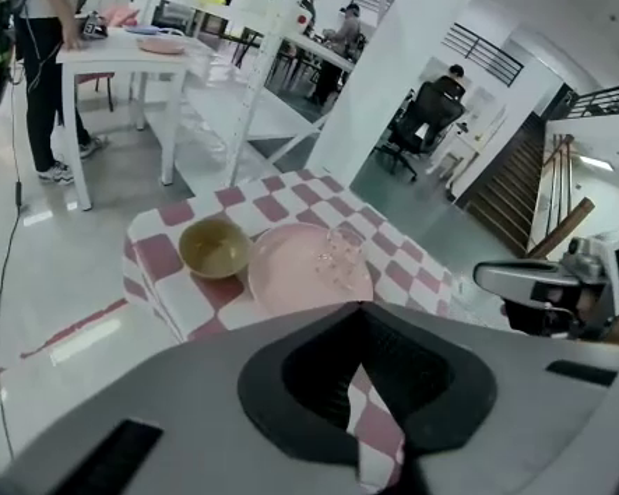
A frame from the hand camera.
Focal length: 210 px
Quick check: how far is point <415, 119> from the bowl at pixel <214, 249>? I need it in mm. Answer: 2130 mm
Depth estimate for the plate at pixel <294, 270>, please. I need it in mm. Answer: 433 mm
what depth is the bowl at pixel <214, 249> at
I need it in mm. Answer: 391 mm
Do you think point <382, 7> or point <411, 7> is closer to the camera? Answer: Point <411, 7>
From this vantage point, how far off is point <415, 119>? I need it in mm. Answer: 1634 mm
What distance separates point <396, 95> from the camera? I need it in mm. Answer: 774 mm
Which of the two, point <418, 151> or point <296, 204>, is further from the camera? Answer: Point <418, 151>
